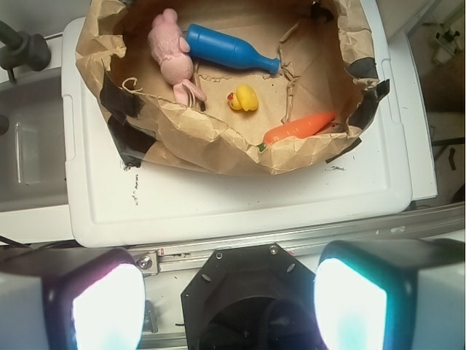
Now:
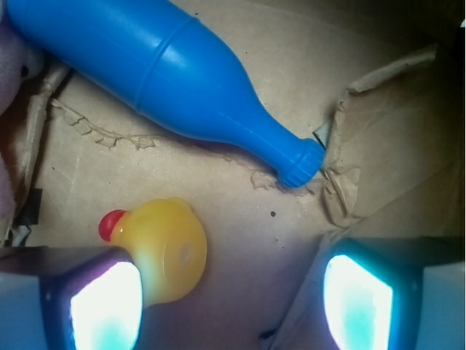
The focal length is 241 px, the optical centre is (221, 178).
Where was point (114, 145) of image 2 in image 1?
[219, 81]
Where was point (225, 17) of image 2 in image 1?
[237, 33]
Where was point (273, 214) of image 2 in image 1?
[272, 84]
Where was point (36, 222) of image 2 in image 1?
[205, 109]
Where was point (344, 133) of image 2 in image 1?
[284, 54]
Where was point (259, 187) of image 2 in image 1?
[266, 79]
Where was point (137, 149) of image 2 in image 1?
[226, 80]
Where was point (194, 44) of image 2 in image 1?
[239, 43]
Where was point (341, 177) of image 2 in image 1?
[287, 67]
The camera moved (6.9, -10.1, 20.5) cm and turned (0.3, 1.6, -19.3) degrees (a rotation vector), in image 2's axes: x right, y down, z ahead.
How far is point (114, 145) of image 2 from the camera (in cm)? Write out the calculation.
In image 1: (219, 81)
Lens distortion: small
With the camera's turn undone = (219, 81) rotated by (-0.3, -1.6, 19.3) degrees = (244, 86)
Parallax in x = 244 - 114 = 130 px
Pixels from centre = 244 - 221 = 23 px
Depth = (focal length * move right - pixels from centre * move ahead) / parallax = (241 * 6.9 - 23 * 20.5) / 130 = (1662.9 - 471.5) / 130 = 1191.4 / 130 = 9.2 cm
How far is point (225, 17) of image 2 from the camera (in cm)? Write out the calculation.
In image 1: (237, 33)
Lens distortion: too large to triangulate
Estimated depth ~ 9.2 cm
